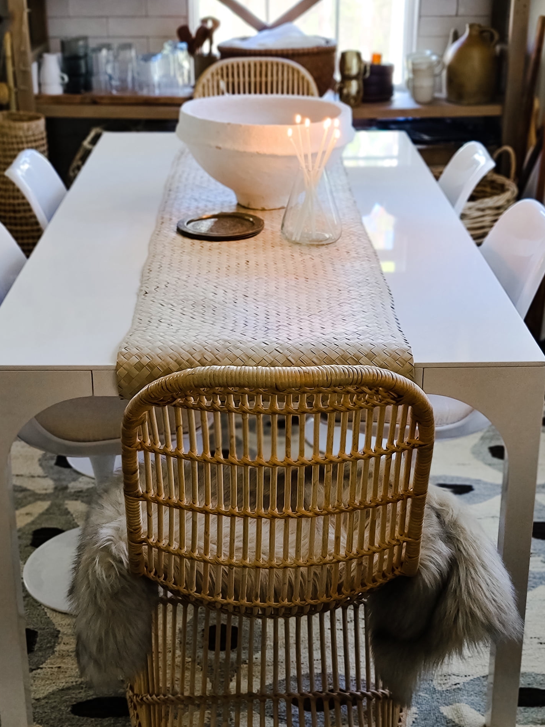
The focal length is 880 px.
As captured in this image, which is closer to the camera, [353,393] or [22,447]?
[353,393]

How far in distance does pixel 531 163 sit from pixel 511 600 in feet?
7.82

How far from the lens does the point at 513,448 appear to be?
1.44 m

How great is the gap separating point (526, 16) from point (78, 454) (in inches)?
103

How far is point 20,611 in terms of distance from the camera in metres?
1.56

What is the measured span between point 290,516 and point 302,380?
222 mm

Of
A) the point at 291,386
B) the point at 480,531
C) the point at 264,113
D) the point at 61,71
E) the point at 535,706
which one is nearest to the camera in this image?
the point at 291,386

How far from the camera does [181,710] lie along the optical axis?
1.44 m

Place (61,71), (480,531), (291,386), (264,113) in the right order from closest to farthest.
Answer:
(291,386) < (480,531) < (264,113) < (61,71)

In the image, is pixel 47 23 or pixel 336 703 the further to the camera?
pixel 47 23

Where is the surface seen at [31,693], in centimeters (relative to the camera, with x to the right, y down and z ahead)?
(-48, 65, 174)

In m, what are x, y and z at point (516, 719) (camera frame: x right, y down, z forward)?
(0.47, 0.68, 1.70)

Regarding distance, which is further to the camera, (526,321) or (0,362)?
(526,321)

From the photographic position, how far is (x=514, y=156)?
3404 mm

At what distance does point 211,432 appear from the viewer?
8.09 feet

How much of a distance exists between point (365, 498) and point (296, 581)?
0.17m

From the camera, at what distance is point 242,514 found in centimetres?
118

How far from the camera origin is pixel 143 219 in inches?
81.8

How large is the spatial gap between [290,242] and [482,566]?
86cm

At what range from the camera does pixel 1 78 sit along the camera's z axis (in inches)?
145

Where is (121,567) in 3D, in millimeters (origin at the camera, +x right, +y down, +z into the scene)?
(-219, 298, 1286)

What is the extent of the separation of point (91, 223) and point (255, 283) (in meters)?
0.56

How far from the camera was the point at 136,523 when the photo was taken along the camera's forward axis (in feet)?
4.03
